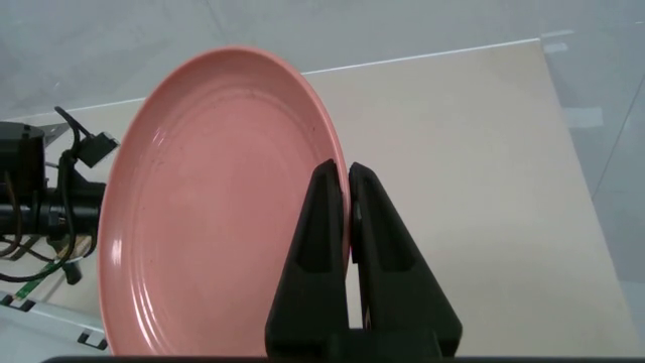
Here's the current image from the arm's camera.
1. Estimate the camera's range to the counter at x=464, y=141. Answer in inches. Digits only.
17.9
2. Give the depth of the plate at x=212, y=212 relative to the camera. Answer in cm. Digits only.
16.7
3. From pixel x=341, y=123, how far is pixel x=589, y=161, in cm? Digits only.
58.4
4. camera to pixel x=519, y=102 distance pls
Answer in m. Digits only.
0.472
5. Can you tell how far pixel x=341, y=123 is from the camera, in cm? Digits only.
57.2
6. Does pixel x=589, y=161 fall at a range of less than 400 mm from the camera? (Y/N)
N.
